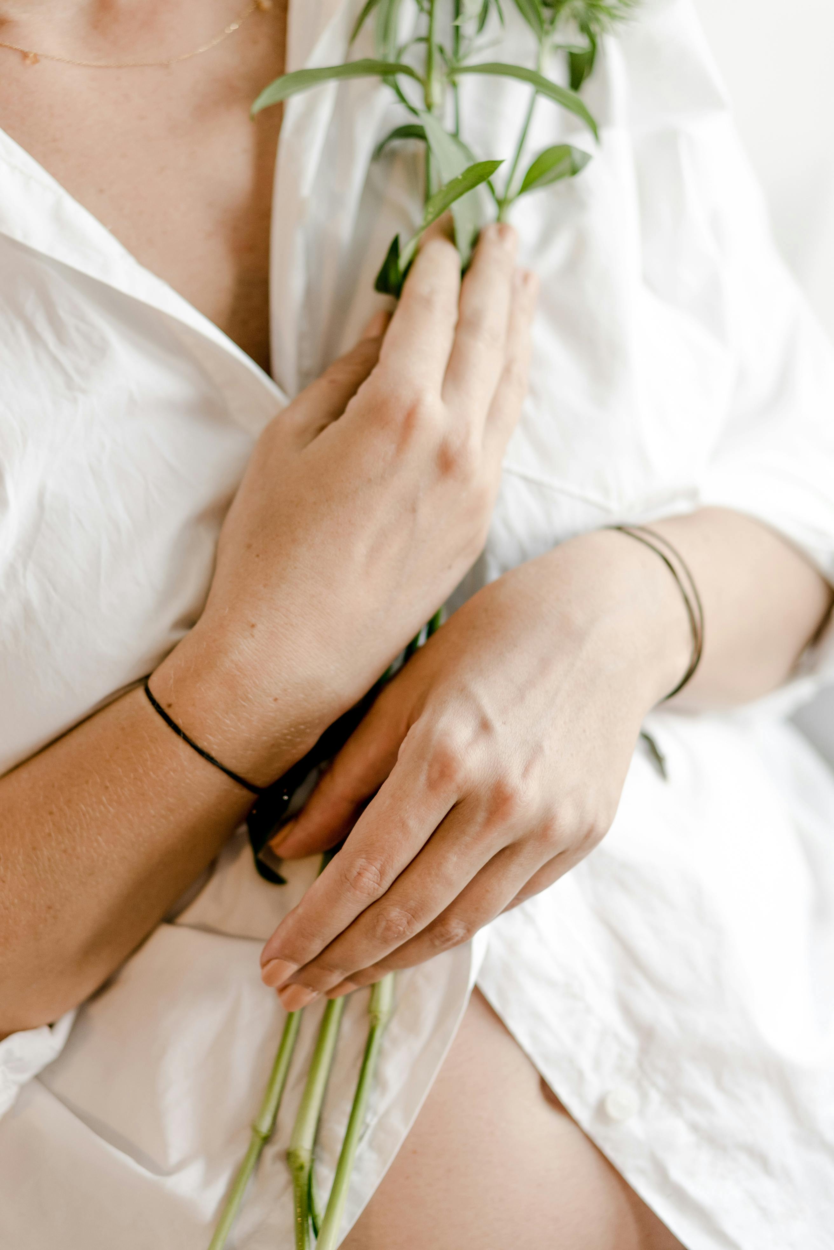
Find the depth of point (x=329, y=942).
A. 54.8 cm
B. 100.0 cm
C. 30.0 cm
C
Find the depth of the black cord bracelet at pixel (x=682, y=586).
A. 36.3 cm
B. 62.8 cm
A
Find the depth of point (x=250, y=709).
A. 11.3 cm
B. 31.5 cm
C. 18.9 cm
B
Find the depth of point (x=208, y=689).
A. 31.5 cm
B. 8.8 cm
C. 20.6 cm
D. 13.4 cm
A
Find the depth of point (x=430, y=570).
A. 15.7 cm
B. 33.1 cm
B
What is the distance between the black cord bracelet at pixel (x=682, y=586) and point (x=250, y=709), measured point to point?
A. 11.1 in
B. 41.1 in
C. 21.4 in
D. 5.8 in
D
